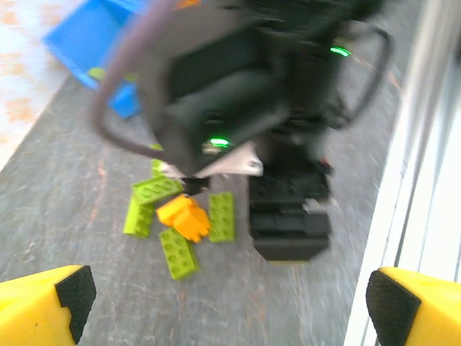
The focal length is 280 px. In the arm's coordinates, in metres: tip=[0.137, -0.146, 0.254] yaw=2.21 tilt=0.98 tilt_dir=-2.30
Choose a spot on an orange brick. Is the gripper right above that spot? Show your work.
Orange brick: at (184, 218)
Spot straight below the gripper: (299, 312)
Gap right in the picture ≈ -0.126 m
Gap up in the picture ≈ 0.106 m
Picture right, in the arm's axes = (cos(yaw), sin(yaw)) = (cos(2.21), sin(2.21)) = (-0.597, 0.803)
Picture up, in the arm's axes = (-sin(yaw), cos(yaw)) = (-0.803, -0.597)
Move = gap right × picture right + gap up × picture up = -0.126 × (-0.597, 0.803) + 0.106 × (-0.803, -0.597) = (-0.010, -0.164) m
Target = tip + move = (0.137, -0.146) + (-0.010, -0.164) = (0.127, -0.310) m
Distance to move = √((-0.010)² + (-0.164)²) = 0.164 m
Lined up (within 0.02 m)? 0.164 ≥ 0.02, so no
